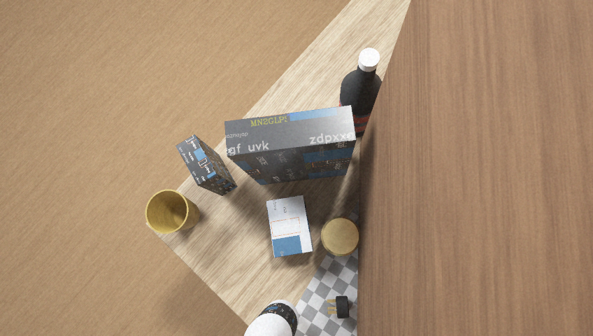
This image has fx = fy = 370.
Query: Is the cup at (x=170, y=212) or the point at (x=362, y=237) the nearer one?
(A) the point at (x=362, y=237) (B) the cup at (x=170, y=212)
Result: A
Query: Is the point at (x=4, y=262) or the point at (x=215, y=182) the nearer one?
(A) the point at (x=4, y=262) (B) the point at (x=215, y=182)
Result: B
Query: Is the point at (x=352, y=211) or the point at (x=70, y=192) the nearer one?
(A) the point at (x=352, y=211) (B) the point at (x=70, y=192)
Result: A
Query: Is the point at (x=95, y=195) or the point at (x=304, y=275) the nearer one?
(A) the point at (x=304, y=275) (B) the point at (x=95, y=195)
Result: A
